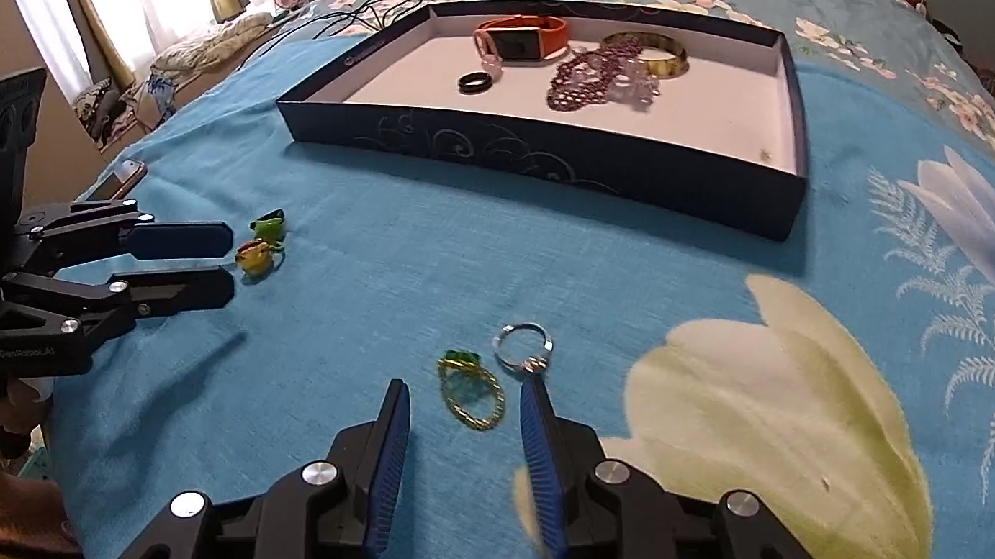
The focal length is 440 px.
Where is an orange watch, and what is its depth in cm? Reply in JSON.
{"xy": [518, 41], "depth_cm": 27.1}
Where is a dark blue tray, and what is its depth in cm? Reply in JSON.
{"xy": [532, 152], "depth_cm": 18.4}
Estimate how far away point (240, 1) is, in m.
1.913
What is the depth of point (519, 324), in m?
0.148
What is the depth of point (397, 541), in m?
0.109
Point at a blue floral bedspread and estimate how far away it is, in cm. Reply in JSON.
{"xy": [711, 288], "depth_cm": 13.8}
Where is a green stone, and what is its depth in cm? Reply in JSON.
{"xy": [471, 393], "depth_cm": 13.5}
